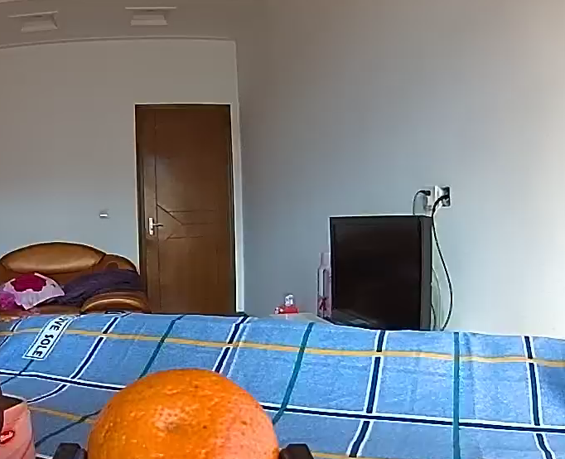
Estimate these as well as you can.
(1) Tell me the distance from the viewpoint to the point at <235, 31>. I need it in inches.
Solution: Maybe 179.1 inches.
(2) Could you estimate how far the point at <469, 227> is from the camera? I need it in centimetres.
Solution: Roughly 169.4 centimetres from the viewpoint.
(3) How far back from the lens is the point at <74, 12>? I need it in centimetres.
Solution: Its depth is about 371.2 centimetres.
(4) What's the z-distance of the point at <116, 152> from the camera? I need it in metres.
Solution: It's 4.403 metres away.
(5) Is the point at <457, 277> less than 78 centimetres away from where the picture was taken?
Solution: no
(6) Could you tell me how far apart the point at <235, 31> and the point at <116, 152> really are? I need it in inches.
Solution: Looks like 62.6 inches.
